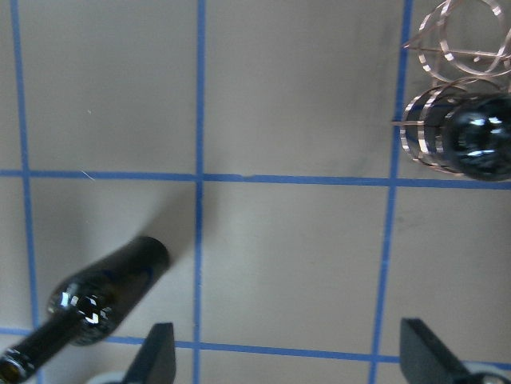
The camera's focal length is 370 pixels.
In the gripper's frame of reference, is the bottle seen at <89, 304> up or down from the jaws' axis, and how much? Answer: Down: 6.5 cm
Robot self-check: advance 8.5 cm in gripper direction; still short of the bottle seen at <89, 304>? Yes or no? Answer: Yes
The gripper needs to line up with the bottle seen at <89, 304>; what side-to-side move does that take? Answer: Left: 16.6 cm
